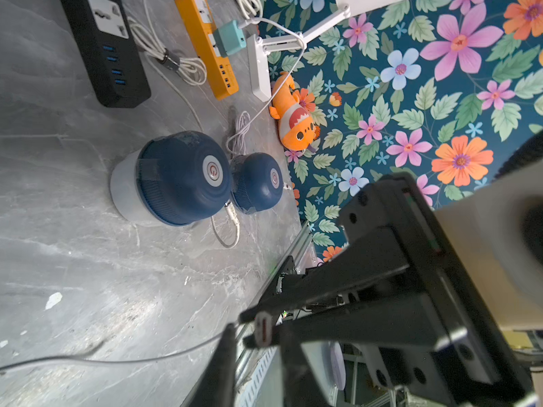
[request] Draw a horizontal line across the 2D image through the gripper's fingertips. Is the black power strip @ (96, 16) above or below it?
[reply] above
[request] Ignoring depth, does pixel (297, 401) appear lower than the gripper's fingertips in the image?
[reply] yes
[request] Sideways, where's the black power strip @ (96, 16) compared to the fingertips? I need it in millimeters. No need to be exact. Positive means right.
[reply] -166
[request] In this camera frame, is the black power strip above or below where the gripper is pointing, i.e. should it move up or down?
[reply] up
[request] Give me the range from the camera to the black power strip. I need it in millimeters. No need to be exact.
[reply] 230
